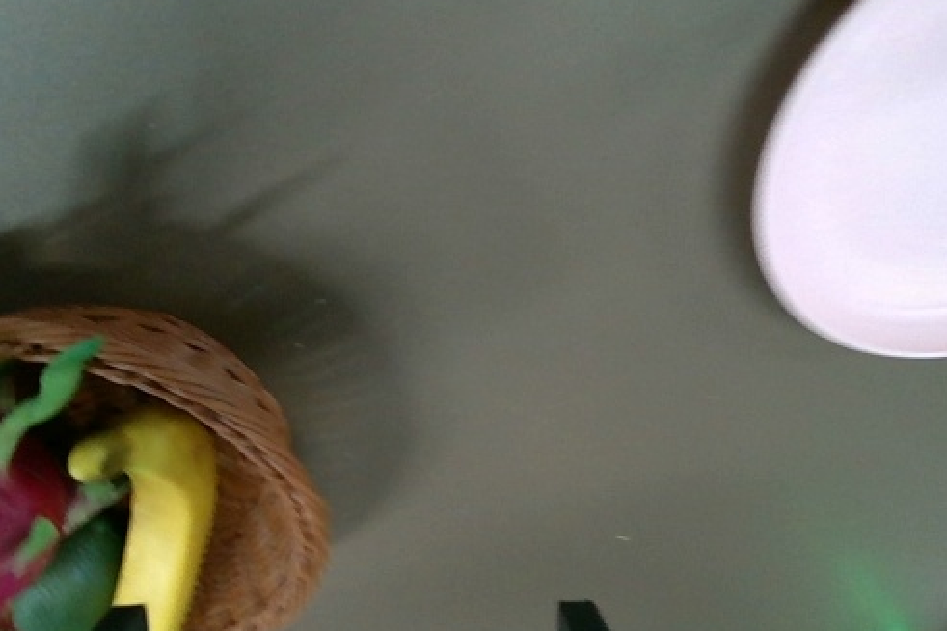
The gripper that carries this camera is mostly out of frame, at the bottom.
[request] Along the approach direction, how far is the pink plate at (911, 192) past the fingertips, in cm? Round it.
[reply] I'd say 15 centimetres.
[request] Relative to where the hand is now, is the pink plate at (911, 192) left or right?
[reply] I'd say right.
